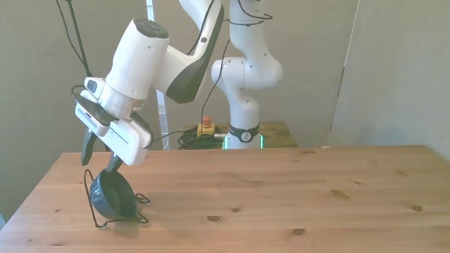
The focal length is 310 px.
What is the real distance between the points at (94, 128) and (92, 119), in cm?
2.1
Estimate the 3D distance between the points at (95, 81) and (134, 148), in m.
0.159
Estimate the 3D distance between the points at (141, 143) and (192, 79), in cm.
16.8
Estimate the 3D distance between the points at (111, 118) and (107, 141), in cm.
5.4
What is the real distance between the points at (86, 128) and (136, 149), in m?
0.157
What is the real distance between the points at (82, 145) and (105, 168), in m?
0.085
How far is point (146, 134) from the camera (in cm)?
60.0
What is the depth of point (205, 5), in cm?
67.6
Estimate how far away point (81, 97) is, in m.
0.654
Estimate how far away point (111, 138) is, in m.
0.632
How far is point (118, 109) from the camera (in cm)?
58.9
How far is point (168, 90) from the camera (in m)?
0.646
